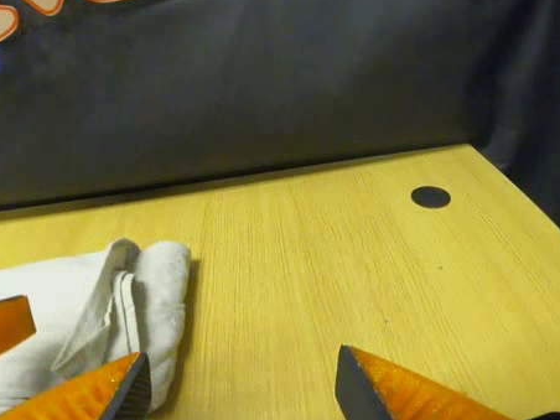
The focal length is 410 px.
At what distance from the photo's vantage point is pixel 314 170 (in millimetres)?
607

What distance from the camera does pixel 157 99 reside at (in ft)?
1.64

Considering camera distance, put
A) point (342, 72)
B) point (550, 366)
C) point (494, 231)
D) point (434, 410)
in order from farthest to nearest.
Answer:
point (342, 72) > point (494, 231) > point (550, 366) > point (434, 410)

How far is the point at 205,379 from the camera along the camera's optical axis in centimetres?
31.4

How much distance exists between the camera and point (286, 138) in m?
0.56

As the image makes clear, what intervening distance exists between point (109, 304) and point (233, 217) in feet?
0.78

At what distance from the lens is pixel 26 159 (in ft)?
1.72

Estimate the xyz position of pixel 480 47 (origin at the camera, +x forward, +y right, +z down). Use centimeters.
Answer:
(50.3, 31.0, -27.0)

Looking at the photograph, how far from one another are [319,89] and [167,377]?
1.419ft

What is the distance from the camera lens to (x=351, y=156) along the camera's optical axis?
611 millimetres

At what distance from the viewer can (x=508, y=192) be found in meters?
0.49

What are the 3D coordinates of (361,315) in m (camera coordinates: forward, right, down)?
(0.359, 0.078, 0.112)

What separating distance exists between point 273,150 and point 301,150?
4.3cm

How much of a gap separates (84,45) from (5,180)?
0.30 metres

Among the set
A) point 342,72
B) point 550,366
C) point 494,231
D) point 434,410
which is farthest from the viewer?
point 342,72

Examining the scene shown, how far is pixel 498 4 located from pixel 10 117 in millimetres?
764

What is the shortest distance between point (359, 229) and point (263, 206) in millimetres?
142

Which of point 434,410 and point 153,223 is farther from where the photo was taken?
point 153,223

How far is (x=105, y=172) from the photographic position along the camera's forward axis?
0.56 metres

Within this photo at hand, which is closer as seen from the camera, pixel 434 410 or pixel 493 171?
pixel 434 410

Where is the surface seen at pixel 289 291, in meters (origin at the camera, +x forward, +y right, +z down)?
(0.400, 0.011, 0.095)

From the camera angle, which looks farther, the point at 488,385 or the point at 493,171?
the point at 493,171

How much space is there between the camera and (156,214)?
556mm
